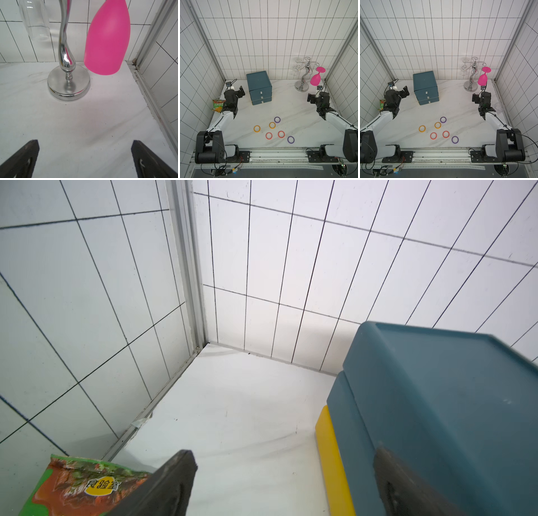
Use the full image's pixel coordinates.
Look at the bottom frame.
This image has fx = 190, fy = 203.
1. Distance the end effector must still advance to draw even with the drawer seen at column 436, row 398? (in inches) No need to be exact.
~2 in
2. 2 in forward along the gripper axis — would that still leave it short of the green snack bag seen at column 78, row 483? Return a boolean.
True
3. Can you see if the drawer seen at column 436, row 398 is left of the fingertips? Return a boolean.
False
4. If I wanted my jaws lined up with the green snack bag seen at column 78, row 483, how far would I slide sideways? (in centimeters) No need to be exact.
22 cm to the left
